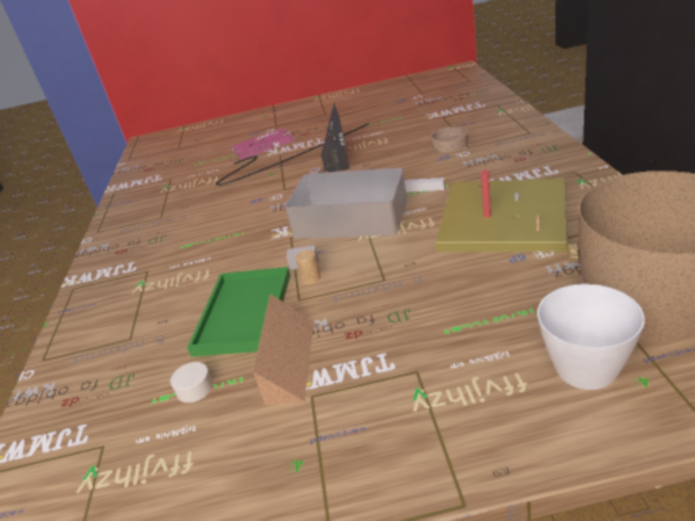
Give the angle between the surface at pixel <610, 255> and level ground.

88°.

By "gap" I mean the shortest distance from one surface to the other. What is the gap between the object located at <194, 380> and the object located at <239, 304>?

1.3 inches.

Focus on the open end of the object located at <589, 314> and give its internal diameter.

3.5 inches.

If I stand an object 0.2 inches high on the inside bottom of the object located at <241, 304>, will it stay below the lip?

Yes.

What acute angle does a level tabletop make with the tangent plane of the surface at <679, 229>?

82°.

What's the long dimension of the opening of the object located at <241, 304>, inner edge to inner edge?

5.6 inches.

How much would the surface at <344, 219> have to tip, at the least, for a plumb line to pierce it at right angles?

90°.

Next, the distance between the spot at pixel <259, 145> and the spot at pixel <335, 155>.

9.2 inches.

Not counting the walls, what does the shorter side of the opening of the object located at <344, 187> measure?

4.2 inches.

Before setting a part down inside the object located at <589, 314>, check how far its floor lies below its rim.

2.6 inches.

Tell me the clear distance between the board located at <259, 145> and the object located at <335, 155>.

4.5 inches.

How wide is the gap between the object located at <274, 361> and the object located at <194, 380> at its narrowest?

2.6 inches.

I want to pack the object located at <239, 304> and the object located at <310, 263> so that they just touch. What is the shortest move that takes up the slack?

0.7 inches.

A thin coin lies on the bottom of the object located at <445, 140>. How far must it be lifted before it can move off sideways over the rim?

0.7 inches.

